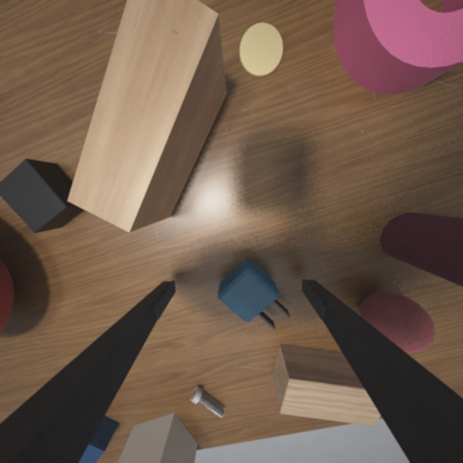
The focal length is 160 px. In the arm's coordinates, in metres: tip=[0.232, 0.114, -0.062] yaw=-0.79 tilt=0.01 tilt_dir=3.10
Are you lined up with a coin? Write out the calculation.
Coin: at (260, 50)
Spot straight below the gripper: (237, 278)
Error right in the image ≈ 0.014 m
Error up in the image ≈ 0.126 m
Image right, in the arm's axes = (cos(yaw), sin(yaw)) = (cos(-0.79), sin(-0.79)) = (0.704, -0.710)
Image up, in the arm's axes = (-sin(yaw), cos(yaw)) = (0.710, 0.704)
Move = error right × image right + error up × image up = 0.014 × (0.704, -0.710) + 0.126 × (0.710, 0.704) = (0.099, 0.079) m
New position = tip + move = (0.232, 0.114) + (0.099, 0.079) = (0.331, 0.193) m
Distance to move = √(0.099² + 0.079²) = 0.127 m
Lined up (within 0.02 m)? 0.127 ≥ 0.02, so no
